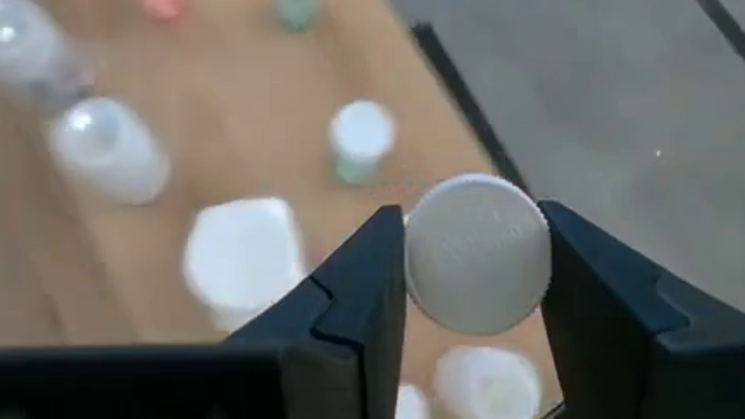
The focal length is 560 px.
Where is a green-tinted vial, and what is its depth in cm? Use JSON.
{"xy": [359, 143], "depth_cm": 24.0}
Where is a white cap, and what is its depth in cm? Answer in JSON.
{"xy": [487, 387], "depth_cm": 21.9}
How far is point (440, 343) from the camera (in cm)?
27.7
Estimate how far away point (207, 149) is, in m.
0.286
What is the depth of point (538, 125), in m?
1.428
